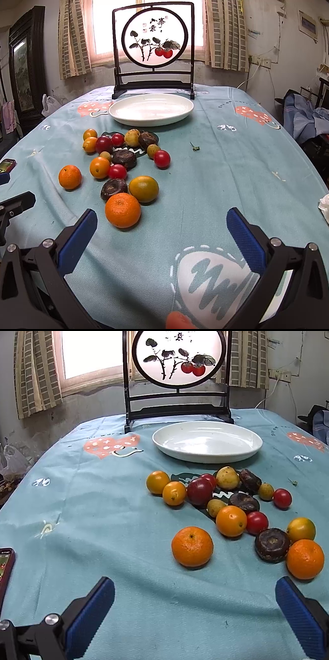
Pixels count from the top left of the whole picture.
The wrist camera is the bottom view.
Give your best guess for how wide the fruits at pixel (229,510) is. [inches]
1.5 in
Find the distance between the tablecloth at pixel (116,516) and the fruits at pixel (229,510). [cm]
16.0 cm
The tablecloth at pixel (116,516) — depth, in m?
0.272 m
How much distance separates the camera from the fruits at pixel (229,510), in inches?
9.2 in
